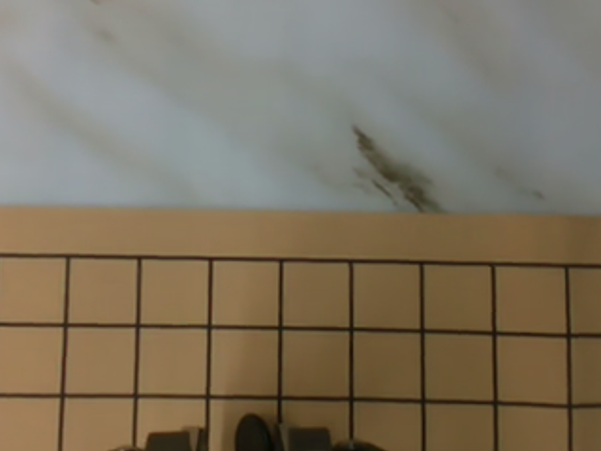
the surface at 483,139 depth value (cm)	29.1
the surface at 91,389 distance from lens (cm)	27.3
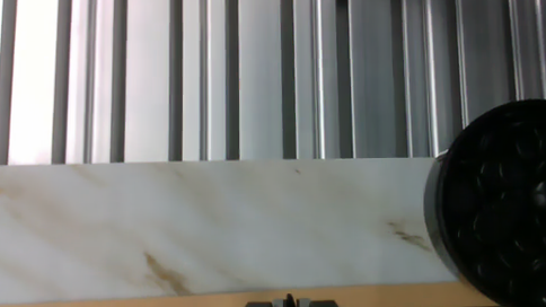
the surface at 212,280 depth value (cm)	34.1
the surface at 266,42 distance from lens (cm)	36.8
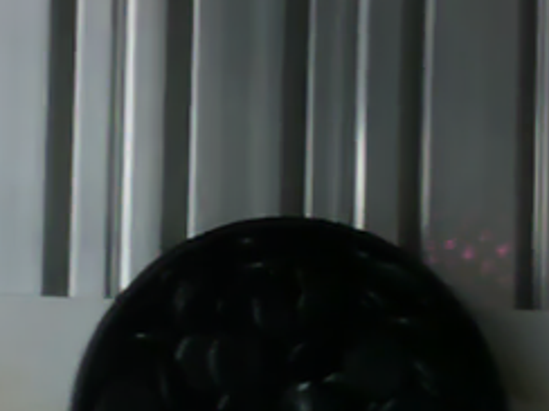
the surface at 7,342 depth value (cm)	33.2
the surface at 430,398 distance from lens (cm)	31.1
